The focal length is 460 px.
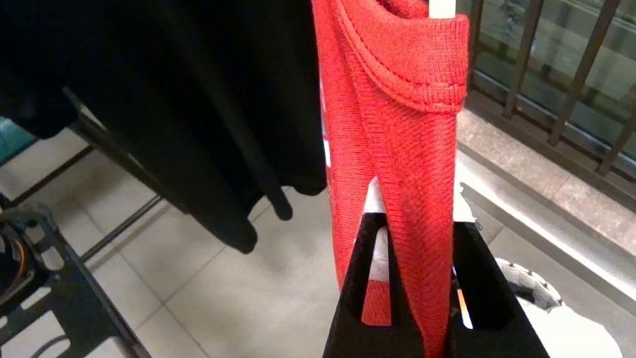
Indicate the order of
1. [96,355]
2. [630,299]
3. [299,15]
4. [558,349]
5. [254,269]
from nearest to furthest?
[96,355] < [299,15] < [558,349] < [630,299] < [254,269]

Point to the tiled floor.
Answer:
(236, 302)

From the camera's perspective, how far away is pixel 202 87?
615mm

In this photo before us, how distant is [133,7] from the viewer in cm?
52.7

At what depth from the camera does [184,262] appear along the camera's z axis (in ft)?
4.815

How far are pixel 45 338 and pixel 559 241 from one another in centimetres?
110.6

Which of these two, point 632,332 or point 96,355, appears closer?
point 96,355

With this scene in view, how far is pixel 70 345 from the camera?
1.594 feet

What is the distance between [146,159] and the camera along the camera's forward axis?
0.659m

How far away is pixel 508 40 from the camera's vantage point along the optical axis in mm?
1000

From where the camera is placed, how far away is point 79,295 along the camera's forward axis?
515 millimetres

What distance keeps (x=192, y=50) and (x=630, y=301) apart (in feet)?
3.757

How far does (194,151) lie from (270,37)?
0.626 feet

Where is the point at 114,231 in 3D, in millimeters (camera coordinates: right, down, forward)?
(-636, 168, 1533)

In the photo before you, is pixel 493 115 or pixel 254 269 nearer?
pixel 493 115

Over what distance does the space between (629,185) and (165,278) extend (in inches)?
50.96

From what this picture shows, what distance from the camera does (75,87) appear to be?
0.571 metres

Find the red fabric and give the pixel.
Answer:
(414, 159)

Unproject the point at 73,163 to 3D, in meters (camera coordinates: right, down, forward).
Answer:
(-0.834, -0.049, 1.699)
